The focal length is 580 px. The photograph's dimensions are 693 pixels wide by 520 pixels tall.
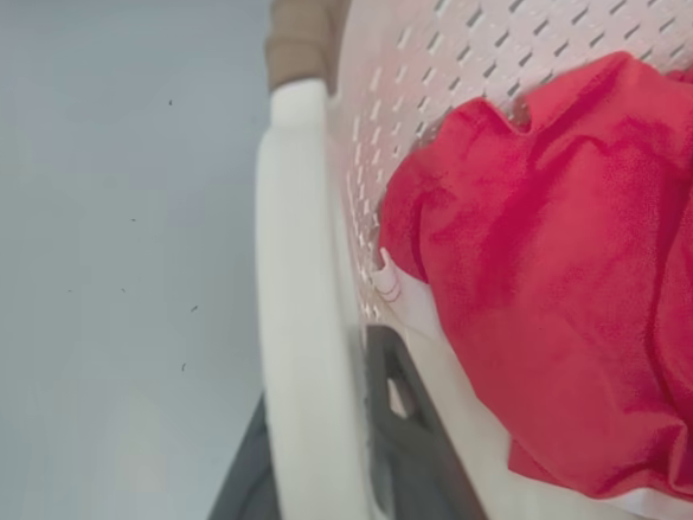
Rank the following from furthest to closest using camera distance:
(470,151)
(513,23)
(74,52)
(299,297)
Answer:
(74,52), (470,151), (513,23), (299,297)

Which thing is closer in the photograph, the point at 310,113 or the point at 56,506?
the point at 310,113

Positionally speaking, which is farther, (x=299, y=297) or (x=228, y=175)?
(x=228, y=175)

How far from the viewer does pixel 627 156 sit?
0.20 m

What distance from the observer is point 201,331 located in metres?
0.24

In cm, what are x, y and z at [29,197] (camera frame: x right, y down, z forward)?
(-13.3, -2.6, 24.2)

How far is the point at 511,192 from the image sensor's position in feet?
0.70

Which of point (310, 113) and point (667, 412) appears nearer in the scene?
point (310, 113)

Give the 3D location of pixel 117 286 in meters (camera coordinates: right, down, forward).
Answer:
(-0.095, 0.011, 0.240)

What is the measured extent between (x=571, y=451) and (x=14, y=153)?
24.7 cm

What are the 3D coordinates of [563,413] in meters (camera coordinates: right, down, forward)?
(0.073, 0.053, 0.199)

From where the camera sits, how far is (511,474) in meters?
0.22

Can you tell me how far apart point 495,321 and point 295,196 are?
148mm

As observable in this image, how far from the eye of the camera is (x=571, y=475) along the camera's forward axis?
0.665 feet

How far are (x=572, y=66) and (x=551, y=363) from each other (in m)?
0.10

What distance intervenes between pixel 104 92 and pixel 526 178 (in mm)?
176

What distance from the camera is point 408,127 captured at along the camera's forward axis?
0.619ft

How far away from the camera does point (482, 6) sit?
15.9cm

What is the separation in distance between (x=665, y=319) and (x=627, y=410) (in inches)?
1.30

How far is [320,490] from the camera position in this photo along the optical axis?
6.5cm

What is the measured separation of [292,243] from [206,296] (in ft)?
0.58

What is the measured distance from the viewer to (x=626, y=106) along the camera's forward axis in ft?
0.65

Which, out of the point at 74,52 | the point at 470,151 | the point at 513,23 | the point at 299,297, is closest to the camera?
the point at 299,297
